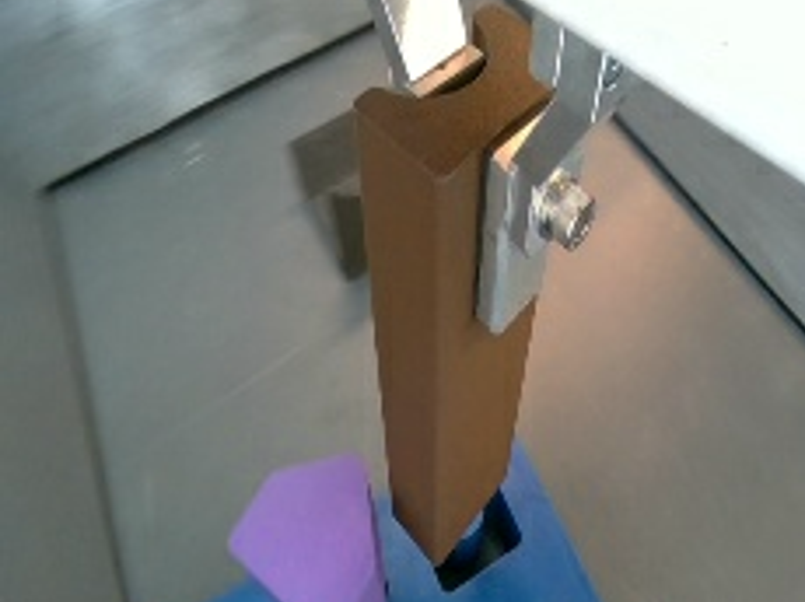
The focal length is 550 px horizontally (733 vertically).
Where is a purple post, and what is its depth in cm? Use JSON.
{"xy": [309, 537], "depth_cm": 20.8}
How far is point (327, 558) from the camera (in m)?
0.205
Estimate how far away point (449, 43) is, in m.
0.133
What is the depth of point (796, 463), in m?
0.377
